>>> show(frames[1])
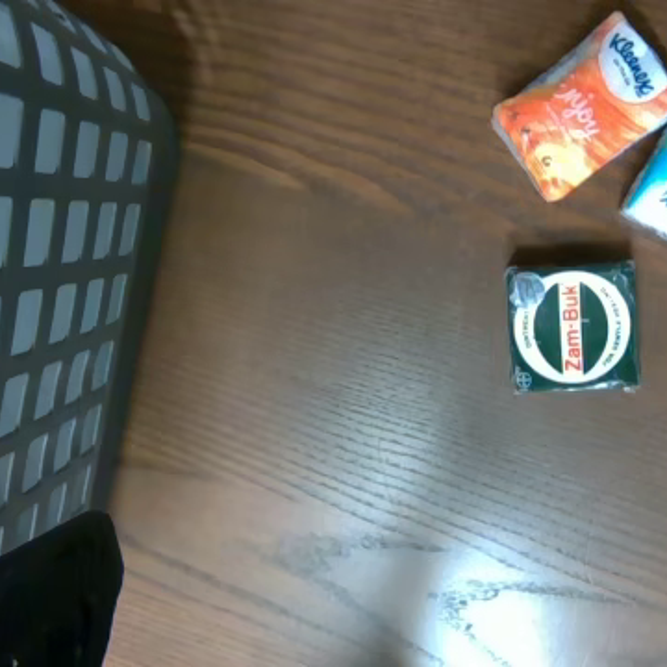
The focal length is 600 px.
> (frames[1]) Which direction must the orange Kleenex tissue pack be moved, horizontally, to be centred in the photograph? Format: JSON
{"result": "left"}
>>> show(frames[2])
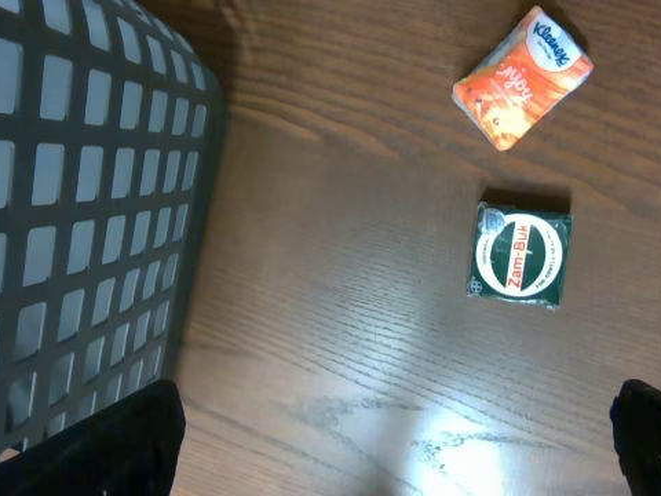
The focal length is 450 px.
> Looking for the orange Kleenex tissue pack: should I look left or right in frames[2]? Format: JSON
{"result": "right"}
